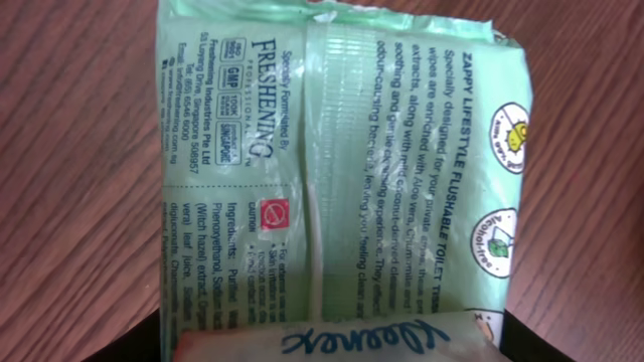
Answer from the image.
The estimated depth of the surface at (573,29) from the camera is 18.2 centimeters.
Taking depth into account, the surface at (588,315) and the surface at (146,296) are 24.5 centimeters apart.
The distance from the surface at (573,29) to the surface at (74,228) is 28.0 centimeters.
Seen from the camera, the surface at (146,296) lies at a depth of 15.7 centimeters.
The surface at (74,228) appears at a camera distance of 15.1 centimeters.
